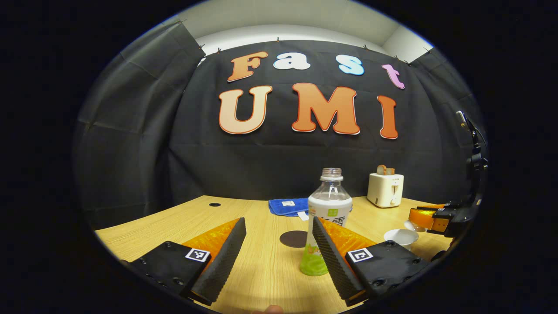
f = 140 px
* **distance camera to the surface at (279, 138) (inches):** 30.6
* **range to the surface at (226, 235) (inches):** 3.8
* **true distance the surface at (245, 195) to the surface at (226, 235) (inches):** 28.6
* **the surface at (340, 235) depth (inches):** 3.8
